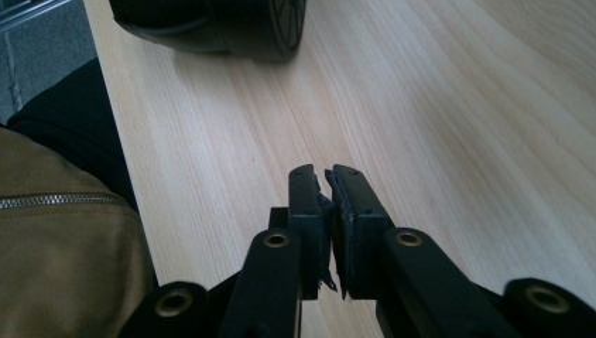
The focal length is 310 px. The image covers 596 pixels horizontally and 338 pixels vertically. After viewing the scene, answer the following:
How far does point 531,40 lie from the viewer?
17.5 centimetres

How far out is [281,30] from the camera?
167mm

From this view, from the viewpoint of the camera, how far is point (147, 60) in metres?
0.212

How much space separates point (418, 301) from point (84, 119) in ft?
1.164

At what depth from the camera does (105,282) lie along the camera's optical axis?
0.218 meters

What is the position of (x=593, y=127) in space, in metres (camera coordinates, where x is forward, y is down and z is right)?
(0.159, -0.021, 0.154)

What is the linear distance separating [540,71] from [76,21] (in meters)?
1.375

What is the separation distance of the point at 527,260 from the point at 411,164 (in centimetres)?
7.2

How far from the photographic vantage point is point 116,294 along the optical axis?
0.726ft

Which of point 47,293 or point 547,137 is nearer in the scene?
point 547,137

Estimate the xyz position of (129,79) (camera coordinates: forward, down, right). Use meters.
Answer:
(0.210, -0.062, -0.117)

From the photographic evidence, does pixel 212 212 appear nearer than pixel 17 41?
Yes

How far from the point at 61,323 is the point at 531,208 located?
0.284 m

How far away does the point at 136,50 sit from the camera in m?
0.215

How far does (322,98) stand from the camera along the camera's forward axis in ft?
0.613

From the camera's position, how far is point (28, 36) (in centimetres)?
110.3

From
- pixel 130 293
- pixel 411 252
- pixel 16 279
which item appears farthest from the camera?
pixel 130 293

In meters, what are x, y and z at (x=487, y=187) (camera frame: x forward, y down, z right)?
(0.161, 0.010, 0.100)

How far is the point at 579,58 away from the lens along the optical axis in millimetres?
168

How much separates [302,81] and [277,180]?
64mm

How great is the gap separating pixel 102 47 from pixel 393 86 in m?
0.206

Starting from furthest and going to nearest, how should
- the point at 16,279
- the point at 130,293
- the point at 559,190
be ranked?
the point at 130,293, the point at 16,279, the point at 559,190

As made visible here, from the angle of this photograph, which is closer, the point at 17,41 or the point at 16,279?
the point at 16,279
